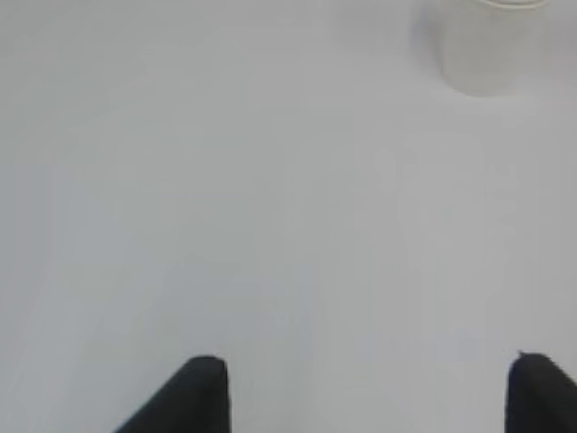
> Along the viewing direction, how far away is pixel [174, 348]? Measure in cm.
38.3
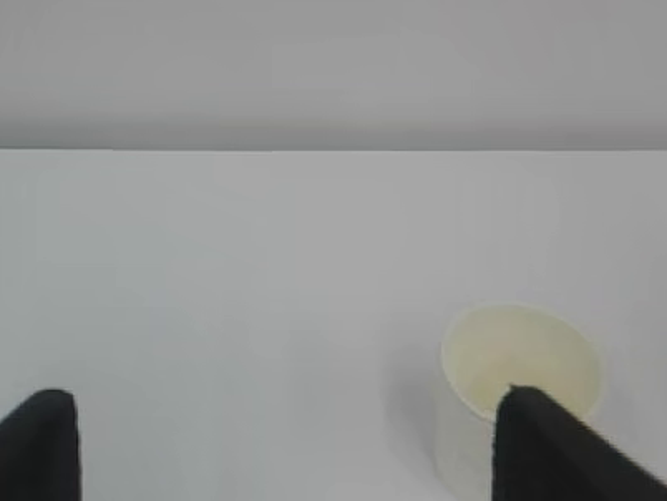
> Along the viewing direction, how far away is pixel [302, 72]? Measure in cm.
59.0
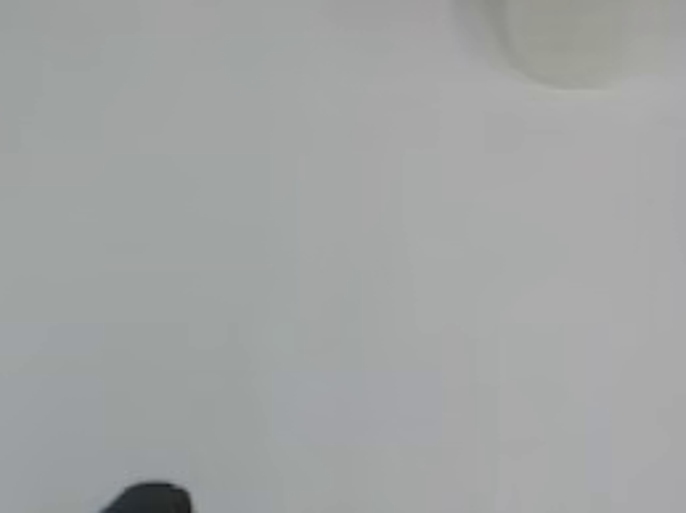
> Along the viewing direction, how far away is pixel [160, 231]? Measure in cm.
46.6
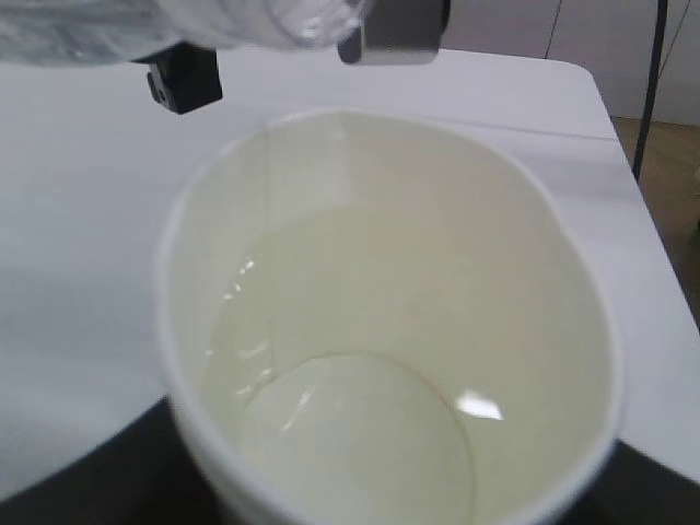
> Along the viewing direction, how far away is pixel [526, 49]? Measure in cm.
180.1
